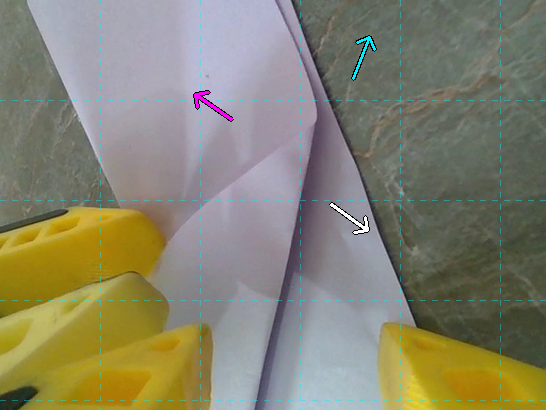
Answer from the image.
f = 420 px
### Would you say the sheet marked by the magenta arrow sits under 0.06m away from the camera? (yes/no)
no

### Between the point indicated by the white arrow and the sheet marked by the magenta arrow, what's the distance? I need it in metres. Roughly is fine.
0.06m

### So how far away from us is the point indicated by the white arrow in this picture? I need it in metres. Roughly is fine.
0.10m

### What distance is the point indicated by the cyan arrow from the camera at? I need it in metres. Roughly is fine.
0.09m

